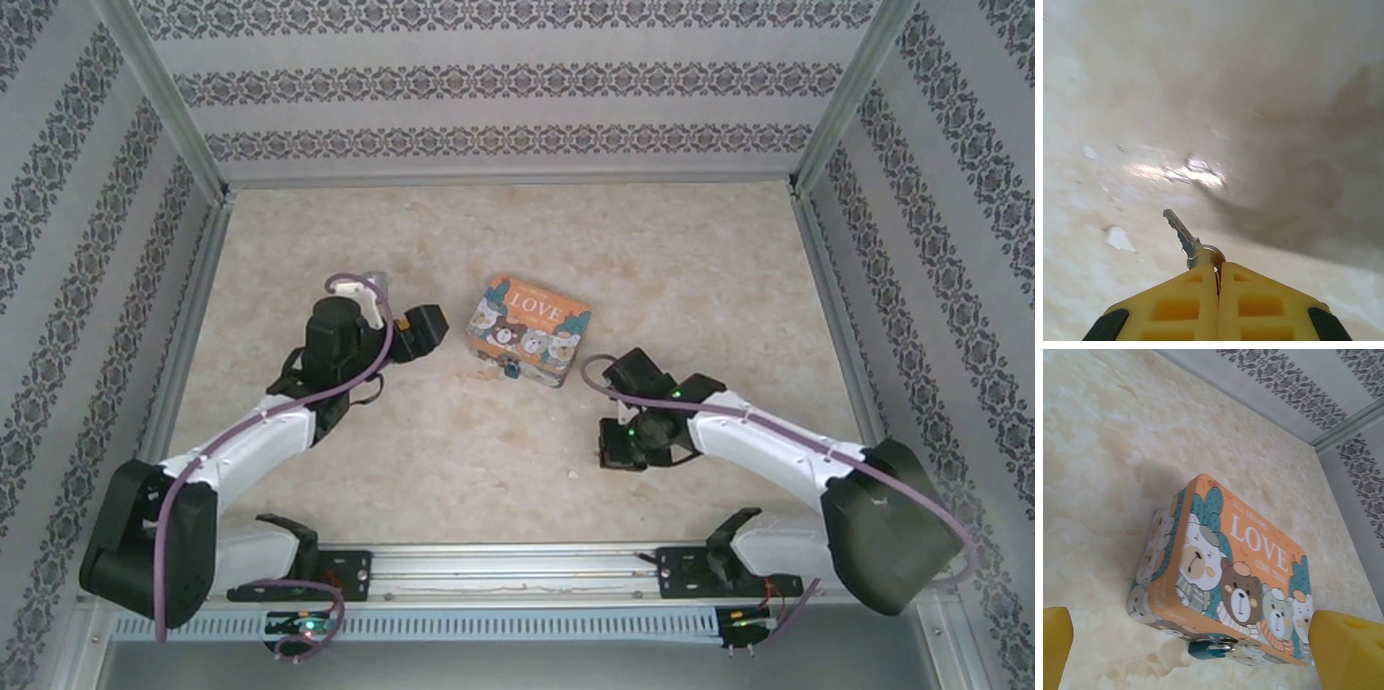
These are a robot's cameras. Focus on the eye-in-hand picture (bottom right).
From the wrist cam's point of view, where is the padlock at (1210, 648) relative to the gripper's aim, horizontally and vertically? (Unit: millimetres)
18 mm to the right, 133 mm down

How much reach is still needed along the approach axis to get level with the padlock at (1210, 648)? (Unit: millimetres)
100 mm

